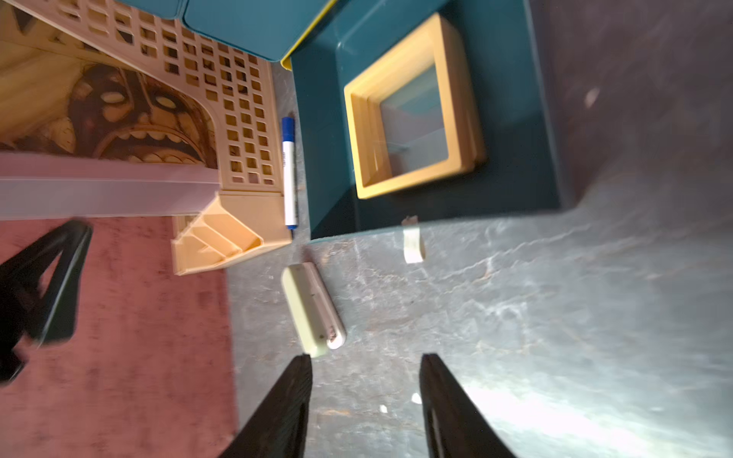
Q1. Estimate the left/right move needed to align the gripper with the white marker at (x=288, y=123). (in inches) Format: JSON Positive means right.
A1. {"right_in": -4.1}

